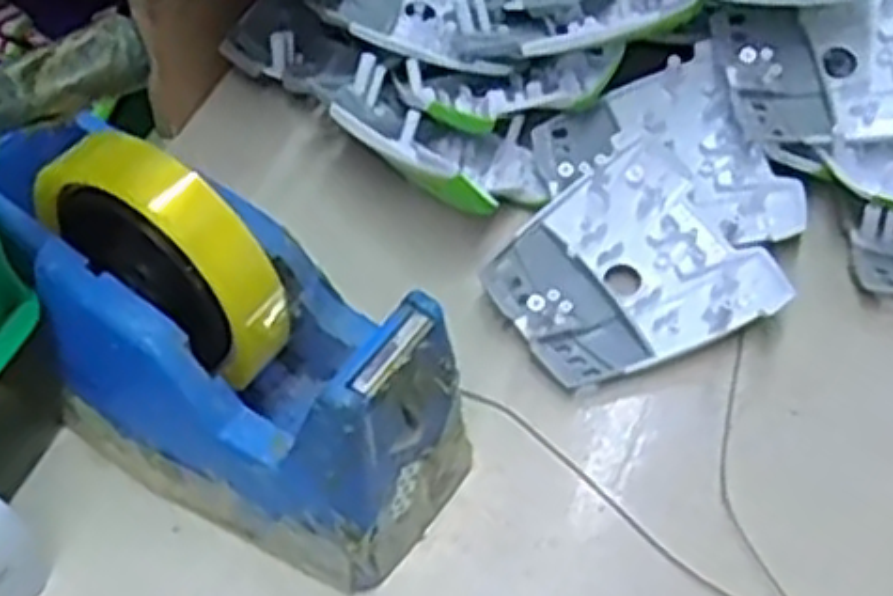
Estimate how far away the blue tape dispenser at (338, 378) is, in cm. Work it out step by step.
Opposite edges: (0, 203), (470, 467)
Real size ≈ 19.2 cm
Apparent size = sqrt((470 - 0)^2 + (467 - 203)^2) = 539 px
Focal length ≈ 1160 px
Depth = focal length * real size / apparent size = 1160 * 19.2 / 539 = 41.3 cm
